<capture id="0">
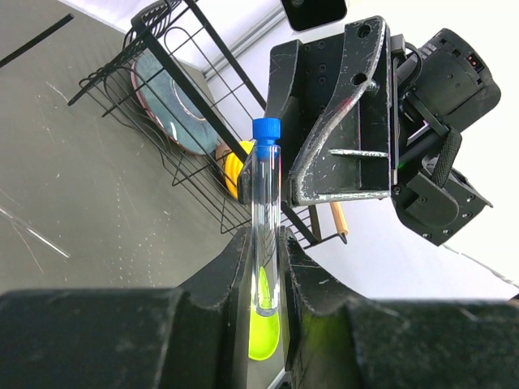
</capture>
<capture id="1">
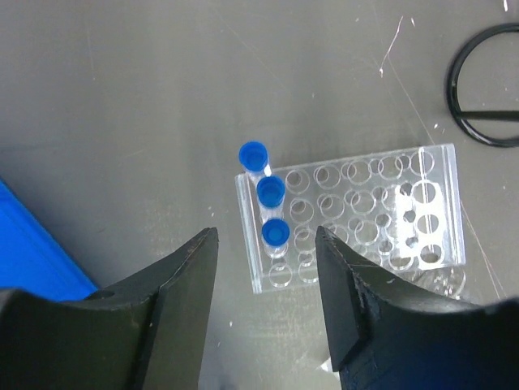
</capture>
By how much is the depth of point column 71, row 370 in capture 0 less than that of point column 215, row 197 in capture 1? 20.0 centimetres
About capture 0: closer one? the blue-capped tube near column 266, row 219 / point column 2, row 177 the blue-capped tube near column 266, row 219
